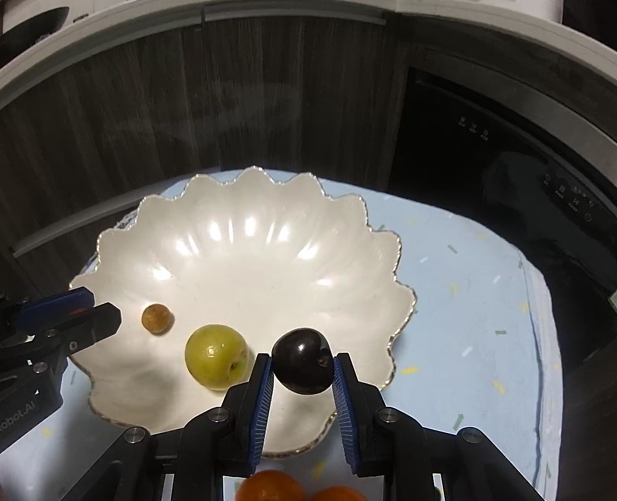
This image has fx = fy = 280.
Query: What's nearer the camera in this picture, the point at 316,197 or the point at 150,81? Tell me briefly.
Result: Should be the point at 316,197.
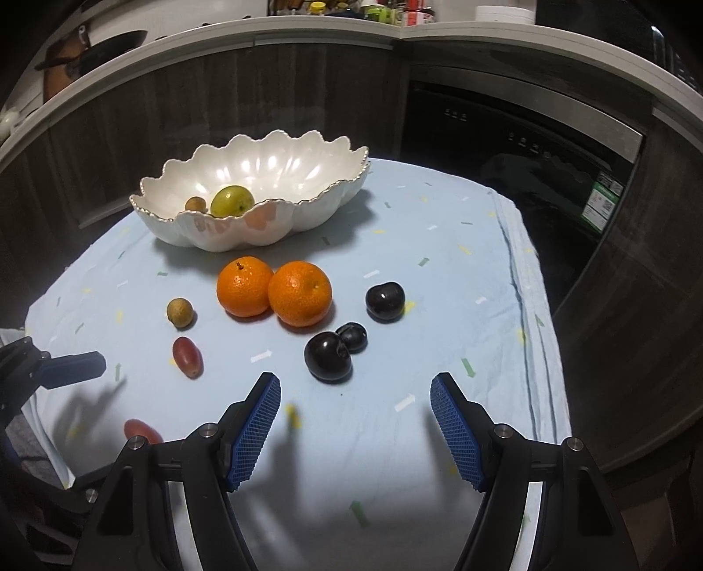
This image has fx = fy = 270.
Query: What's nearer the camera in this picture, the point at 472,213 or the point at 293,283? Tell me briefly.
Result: Should be the point at 293,283.
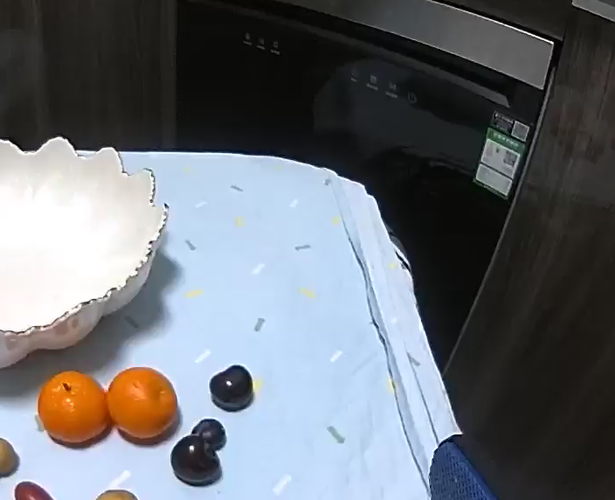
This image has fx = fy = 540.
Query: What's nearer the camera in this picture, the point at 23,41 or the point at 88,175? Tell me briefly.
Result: Should be the point at 88,175.
